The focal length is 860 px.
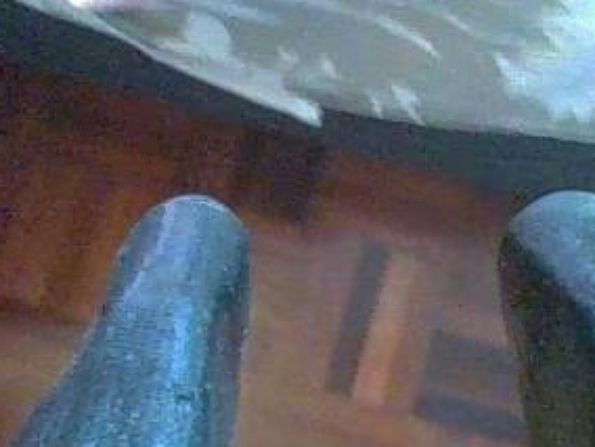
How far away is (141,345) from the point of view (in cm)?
6.9

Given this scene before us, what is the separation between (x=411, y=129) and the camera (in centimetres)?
50.3

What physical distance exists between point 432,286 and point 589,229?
0.593 metres

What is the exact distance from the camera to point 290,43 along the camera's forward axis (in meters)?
0.404

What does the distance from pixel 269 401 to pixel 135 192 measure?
0.203 meters

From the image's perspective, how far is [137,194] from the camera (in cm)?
70.1

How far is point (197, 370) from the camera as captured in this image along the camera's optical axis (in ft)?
0.225

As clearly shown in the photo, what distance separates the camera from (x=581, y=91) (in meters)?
0.368

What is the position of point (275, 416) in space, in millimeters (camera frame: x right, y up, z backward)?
(-18, -152, -670)

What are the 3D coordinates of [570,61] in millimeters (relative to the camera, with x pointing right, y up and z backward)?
(113, 67, -346)

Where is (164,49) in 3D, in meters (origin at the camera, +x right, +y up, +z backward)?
(-0.071, 0.092, -0.447)

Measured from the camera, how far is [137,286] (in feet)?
0.261

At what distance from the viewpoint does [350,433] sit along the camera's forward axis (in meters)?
0.664

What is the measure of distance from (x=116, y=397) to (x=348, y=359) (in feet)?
2.026

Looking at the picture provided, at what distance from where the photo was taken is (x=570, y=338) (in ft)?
0.259
